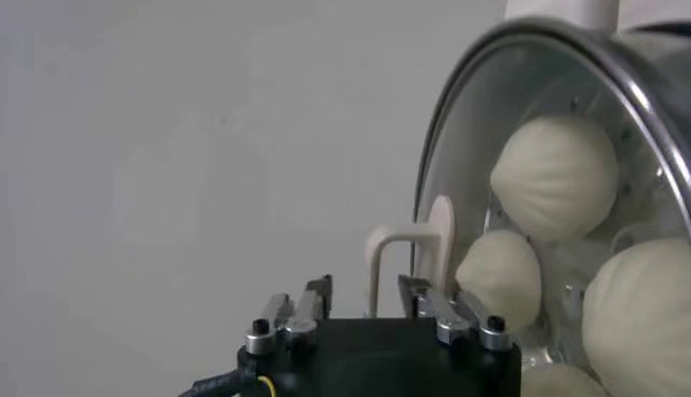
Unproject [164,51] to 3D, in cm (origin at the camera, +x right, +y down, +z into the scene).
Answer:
(-24.7, -20.1, 47.1)

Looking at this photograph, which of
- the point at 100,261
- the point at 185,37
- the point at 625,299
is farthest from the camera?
the point at 100,261

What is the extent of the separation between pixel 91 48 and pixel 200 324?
0.409 metres

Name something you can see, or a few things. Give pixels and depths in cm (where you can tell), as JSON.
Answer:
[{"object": "cover", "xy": [475, 98], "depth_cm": 24.9}, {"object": "handle", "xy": [443, 232]}]

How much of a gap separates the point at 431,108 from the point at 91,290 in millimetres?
557

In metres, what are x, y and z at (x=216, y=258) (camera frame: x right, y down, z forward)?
(-0.192, 0.082, 0.514)

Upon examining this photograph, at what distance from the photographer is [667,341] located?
0.118 m

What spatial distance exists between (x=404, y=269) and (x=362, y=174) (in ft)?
0.510

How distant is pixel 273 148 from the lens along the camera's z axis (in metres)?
0.498

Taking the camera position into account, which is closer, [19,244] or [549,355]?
[549,355]

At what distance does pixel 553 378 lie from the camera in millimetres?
204

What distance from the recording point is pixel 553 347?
24.4 cm

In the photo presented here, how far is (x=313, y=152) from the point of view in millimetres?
502

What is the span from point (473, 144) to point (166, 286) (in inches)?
18.31

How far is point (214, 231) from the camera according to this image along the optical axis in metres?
0.509

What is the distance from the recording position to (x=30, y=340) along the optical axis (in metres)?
0.512

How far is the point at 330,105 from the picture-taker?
49.5 cm
